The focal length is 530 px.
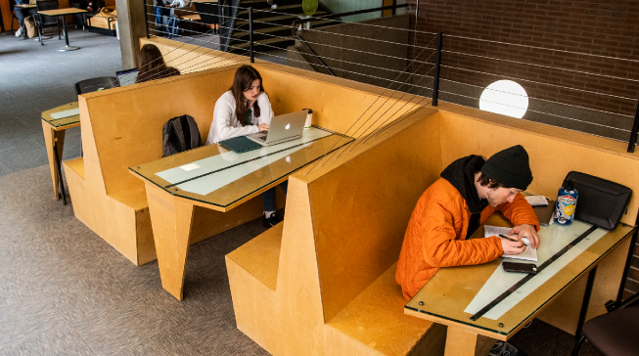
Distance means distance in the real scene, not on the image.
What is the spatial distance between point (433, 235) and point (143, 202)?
7.00ft

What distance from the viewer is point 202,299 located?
3.34 metres

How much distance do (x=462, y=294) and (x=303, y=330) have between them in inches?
33.4

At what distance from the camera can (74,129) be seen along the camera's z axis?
6162 millimetres

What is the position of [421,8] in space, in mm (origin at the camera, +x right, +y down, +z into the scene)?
(1497, -2496, 7736)

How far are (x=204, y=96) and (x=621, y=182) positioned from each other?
302cm

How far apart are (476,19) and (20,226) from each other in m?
6.04

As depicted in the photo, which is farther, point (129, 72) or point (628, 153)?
point (129, 72)

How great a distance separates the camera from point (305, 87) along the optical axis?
4154mm

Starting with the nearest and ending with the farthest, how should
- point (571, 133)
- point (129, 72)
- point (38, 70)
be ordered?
point (571, 133)
point (129, 72)
point (38, 70)

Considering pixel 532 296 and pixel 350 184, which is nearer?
pixel 532 296

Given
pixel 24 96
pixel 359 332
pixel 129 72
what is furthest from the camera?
pixel 24 96

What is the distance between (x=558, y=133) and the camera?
296 cm

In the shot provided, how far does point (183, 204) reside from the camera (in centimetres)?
307

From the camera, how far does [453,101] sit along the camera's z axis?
7.72m

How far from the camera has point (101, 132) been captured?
3595 millimetres

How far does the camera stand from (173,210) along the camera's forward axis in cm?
313

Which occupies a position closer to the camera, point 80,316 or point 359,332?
point 359,332

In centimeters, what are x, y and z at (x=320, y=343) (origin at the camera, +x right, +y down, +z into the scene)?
(0, 79, 252)

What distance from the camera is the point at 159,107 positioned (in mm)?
3919

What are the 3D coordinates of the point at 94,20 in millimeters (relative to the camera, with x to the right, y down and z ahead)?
(-5219, -3665, 12267)

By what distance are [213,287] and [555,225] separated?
2.11 m

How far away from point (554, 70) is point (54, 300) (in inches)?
244
